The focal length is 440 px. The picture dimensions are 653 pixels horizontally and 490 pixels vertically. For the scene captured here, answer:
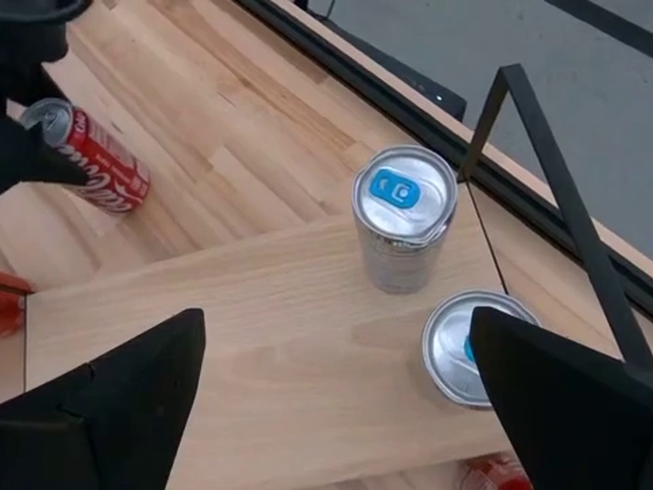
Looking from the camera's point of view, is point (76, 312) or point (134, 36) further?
point (134, 36)

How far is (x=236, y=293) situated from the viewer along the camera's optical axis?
1.203 ft

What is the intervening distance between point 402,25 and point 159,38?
1218 millimetres

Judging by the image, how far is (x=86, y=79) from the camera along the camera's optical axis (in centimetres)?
52.1

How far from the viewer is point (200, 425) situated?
33.6 centimetres

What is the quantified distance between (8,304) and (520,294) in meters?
0.464

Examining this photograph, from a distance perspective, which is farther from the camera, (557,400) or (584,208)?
(584,208)

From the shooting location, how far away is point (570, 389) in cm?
7.5

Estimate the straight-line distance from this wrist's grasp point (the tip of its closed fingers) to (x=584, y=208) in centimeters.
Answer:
15.4

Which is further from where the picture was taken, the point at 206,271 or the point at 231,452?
the point at 206,271

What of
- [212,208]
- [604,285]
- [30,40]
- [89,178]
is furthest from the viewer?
[212,208]

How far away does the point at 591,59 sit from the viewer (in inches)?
54.63

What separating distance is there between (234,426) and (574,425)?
0.989ft

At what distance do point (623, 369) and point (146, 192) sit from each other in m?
0.450

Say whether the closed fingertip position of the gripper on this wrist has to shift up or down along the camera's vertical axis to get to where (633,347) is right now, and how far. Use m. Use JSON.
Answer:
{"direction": "down", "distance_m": 0.023}

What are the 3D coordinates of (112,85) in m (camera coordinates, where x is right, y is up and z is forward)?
(-0.256, 0.191, 0.512)

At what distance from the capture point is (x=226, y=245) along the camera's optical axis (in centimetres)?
38.2

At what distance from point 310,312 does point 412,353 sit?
84 mm

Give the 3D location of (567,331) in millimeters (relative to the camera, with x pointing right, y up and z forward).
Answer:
(189, -68, 357)

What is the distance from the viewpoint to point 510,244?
15.18 inches

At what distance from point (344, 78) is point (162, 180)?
0.218 m

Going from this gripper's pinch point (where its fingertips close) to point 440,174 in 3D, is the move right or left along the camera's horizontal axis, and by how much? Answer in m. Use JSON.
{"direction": "right", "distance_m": 0.051}

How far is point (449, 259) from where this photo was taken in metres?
0.350

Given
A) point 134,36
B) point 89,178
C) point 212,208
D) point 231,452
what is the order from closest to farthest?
point 231,452, point 89,178, point 212,208, point 134,36

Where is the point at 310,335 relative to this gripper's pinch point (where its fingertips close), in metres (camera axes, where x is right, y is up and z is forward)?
(-0.017, -0.052, 0.237)

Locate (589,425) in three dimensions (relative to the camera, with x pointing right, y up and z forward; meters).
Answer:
(0.041, -0.028, 0.071)

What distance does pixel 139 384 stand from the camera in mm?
72
